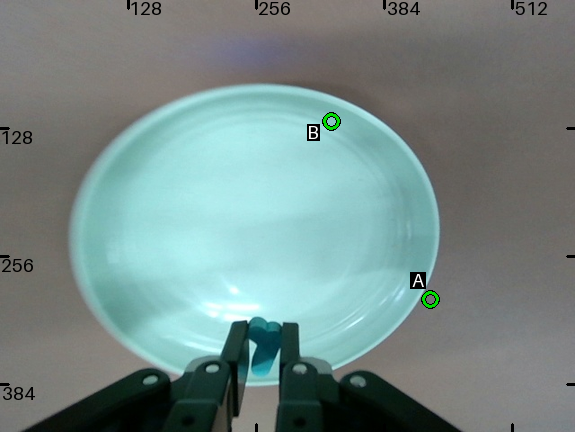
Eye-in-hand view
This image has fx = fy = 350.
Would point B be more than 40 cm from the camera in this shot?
no
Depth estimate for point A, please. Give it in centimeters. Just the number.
25.3
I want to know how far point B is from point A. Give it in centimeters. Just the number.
15.8
